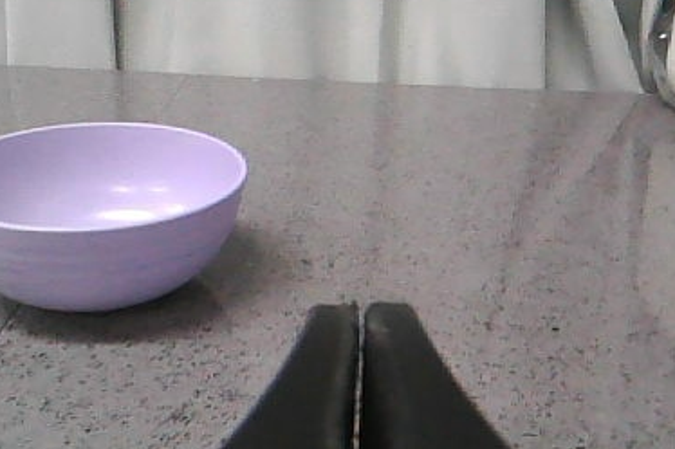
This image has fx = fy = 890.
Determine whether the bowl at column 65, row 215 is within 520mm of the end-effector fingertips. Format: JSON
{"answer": true}
